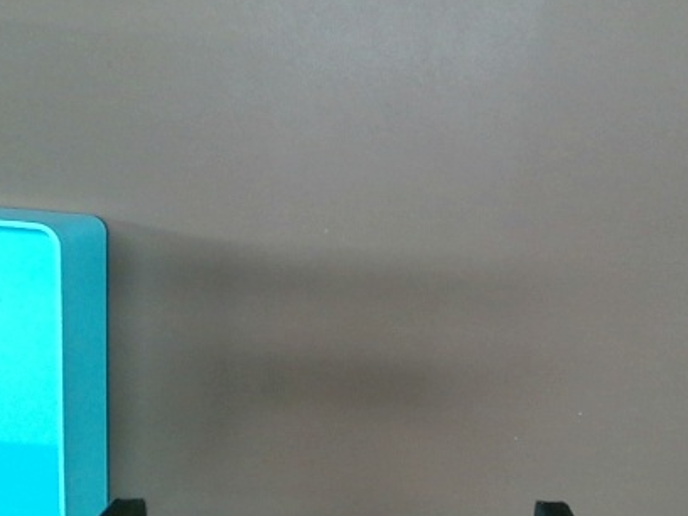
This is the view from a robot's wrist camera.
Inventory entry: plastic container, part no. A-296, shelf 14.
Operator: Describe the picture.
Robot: A blue-green plastic container sits at the left edge of a plain greyish-brown surface, with soft shadows beside it and two dark gripper tips at the bottom.
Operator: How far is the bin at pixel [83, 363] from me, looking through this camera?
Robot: Roughly 19.0 inches
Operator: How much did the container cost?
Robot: The photo can't tell me what the container cost.
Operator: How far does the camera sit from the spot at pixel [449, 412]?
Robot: Roughly 21.6 inches
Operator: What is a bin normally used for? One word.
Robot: Storage
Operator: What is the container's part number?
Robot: The container's part number is A-296.
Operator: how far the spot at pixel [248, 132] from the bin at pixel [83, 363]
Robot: Roughly 8.3 inches
